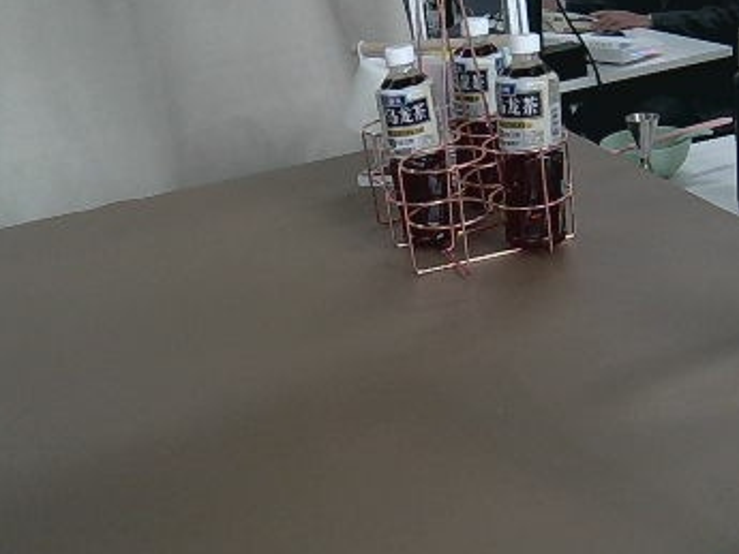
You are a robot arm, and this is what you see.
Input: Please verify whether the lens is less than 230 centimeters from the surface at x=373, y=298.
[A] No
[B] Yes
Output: B
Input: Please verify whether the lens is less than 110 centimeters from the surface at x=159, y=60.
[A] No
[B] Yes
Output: A
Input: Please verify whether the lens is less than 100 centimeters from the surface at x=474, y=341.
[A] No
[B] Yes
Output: B
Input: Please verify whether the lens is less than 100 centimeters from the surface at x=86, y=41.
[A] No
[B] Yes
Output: A
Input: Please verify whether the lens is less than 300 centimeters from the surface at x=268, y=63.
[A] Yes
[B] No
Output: A
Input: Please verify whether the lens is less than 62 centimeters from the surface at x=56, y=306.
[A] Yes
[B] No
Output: B
